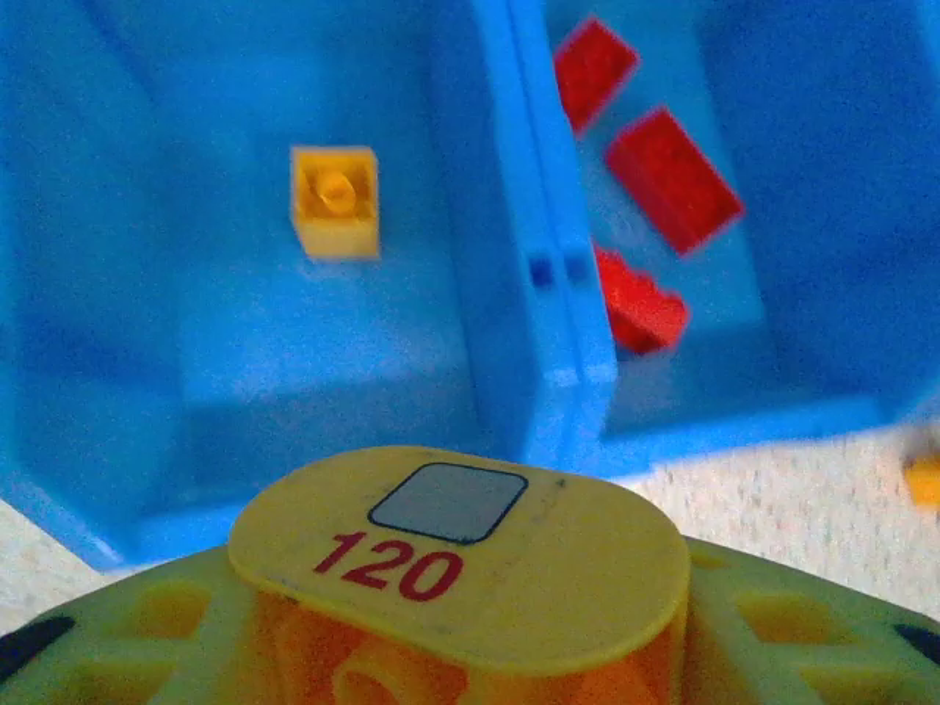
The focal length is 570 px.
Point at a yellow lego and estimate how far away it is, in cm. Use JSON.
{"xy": [334, 179], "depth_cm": 22.8}
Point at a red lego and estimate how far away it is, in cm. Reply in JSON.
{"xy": [657, 162], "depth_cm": 26.9}
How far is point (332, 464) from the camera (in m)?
0.094
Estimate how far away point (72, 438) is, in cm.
15.9
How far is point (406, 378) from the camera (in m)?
0.259
